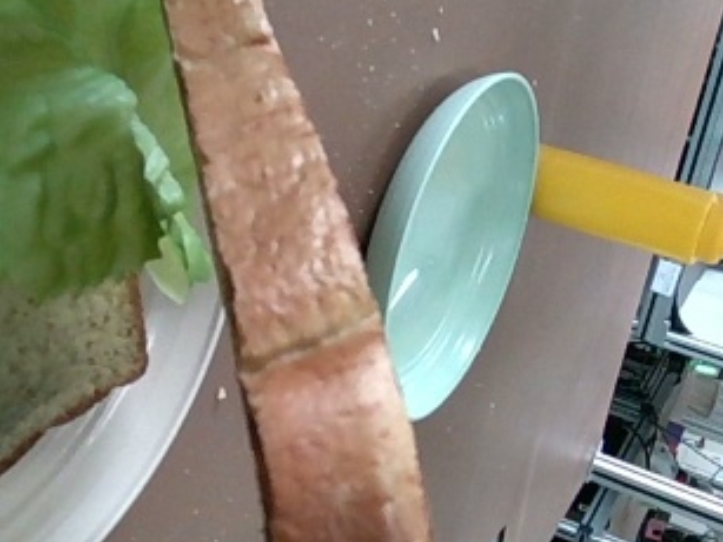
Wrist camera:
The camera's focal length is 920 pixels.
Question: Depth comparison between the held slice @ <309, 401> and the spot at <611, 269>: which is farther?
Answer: The spot at <611, 269>.

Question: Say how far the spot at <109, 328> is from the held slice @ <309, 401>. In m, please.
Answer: 0.180m.

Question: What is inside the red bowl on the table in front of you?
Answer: The bowl is pale green, and it's empty.

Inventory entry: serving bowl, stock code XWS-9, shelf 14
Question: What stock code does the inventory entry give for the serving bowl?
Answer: The serving bowl's stock code is XWS-9.

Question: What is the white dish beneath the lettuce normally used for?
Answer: Serving food.

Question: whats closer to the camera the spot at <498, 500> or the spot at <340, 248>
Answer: The spot at <340, 248>.

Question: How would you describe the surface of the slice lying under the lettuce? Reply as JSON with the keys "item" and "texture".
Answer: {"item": "bread slice", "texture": "porous and speckled"}

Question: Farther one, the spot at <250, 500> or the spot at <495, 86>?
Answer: The spot at <495, 86>.

